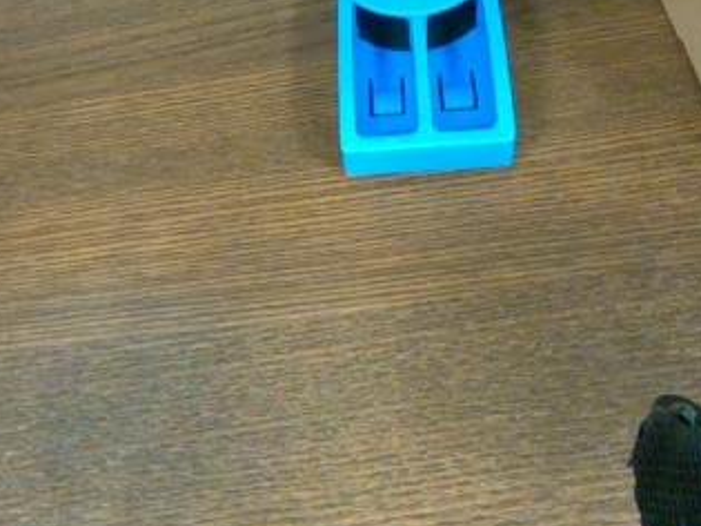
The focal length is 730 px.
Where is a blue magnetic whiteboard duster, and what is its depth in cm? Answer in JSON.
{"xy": [426, 76], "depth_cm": 22.3}
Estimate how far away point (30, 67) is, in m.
0.282
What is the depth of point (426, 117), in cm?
21.6
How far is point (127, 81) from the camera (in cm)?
27.0
